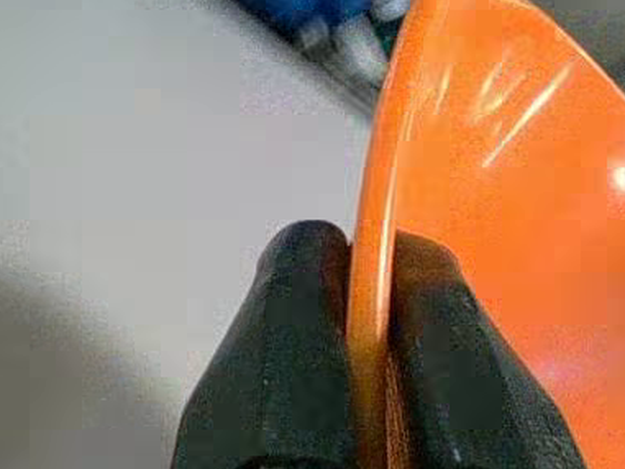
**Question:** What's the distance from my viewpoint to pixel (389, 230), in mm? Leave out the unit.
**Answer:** 77

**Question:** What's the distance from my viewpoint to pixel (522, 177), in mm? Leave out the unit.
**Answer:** 170

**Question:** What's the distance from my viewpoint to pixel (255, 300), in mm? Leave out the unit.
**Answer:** 75

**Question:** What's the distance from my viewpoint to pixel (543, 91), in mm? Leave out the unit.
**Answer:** 158

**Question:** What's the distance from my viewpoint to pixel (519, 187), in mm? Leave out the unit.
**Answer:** 171

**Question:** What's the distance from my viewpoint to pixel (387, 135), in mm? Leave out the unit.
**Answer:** 83

